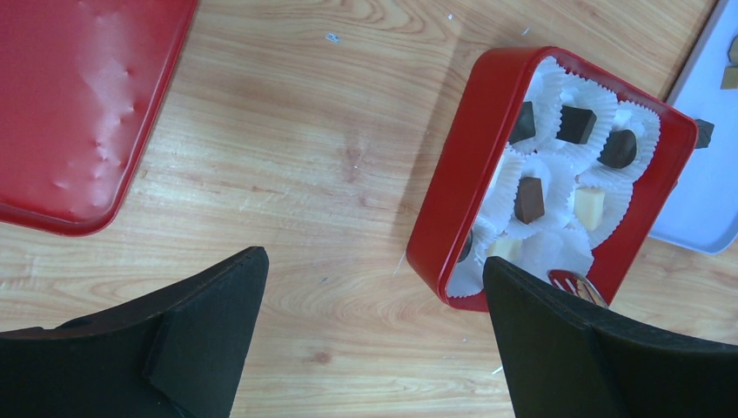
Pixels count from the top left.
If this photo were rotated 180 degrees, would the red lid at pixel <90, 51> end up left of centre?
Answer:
No
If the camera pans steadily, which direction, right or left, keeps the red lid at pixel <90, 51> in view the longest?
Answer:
Left
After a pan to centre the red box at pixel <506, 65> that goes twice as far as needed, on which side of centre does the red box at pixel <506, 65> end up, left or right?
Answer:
Left
